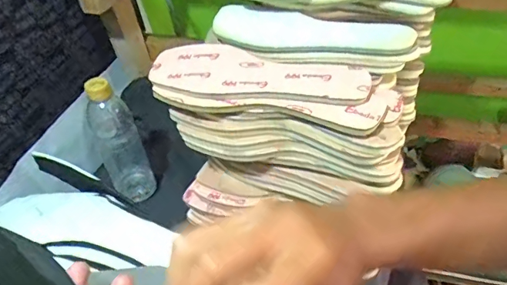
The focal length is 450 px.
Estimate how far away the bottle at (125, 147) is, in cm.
61.8
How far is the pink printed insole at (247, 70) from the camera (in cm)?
47.0
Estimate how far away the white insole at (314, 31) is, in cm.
57.3
